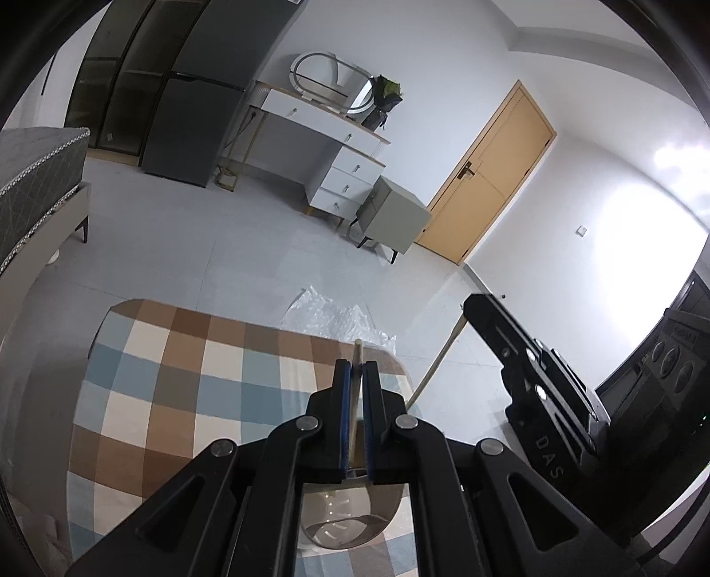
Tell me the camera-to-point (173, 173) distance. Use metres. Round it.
1.2
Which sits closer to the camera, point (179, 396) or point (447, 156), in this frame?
point (179, 396)
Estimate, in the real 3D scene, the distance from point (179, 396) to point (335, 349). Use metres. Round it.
0.3
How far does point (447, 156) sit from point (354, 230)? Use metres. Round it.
1.1
